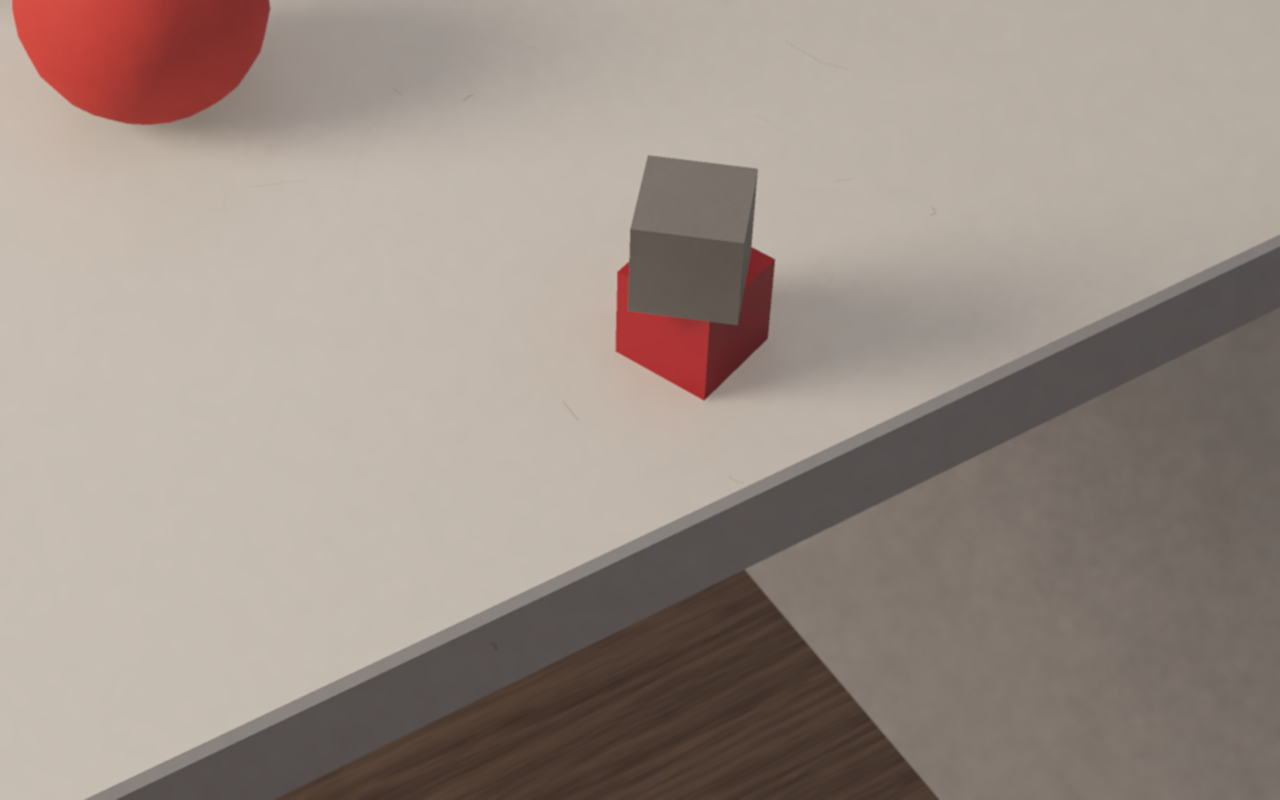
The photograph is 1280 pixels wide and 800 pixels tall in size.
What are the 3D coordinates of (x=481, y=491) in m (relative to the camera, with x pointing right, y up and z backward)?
(-0.036, -0.021, -0.527)

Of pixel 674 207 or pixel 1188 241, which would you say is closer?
pixel 674 207

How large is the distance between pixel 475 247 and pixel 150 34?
9.6 cm

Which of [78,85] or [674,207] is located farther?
[78,85]

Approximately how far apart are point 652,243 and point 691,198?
0.048ft

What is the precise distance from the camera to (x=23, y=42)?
1.933ft

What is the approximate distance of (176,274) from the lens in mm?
574

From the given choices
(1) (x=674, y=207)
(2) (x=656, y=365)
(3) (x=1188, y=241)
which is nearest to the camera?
(1) (x=674, y=207)

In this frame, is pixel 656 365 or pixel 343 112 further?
pixel 343 112

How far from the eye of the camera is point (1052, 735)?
4.185 feet

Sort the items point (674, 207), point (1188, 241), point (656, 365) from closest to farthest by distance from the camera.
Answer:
point (674, 207)
point (656, 365)
point (1188, 241)

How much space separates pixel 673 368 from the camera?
21.60 inches

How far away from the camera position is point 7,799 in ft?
1.53

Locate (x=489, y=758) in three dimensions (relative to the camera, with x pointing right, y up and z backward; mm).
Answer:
(-94, -223, -1441)

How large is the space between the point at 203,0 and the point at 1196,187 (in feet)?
0.85

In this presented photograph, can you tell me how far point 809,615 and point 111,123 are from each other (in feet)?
3.07

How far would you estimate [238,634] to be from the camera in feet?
1.63

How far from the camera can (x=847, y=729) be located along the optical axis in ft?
4.80

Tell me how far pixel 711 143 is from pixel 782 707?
90.3 centimetres

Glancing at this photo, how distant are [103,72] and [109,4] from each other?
0.02 m

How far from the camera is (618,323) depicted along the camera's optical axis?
1.810ft

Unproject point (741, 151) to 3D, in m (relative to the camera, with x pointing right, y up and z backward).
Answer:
(0.027, 0.066, -0.611)

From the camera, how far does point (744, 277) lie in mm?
531
